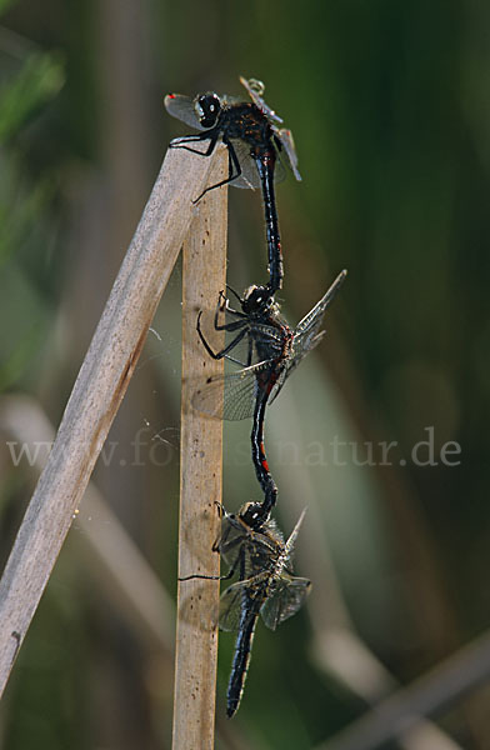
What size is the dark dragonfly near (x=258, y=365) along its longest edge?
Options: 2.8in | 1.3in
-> 1.3in
